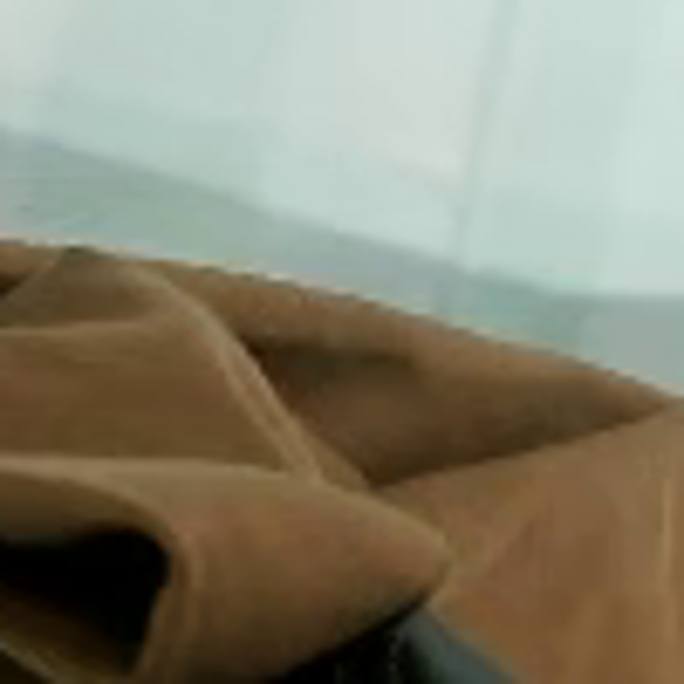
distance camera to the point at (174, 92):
24 centimetres
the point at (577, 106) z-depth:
29 centimetres
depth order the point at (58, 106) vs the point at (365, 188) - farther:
the point at (365, 188)
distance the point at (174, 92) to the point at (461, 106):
6 centimetres
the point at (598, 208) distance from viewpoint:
30 centimetres
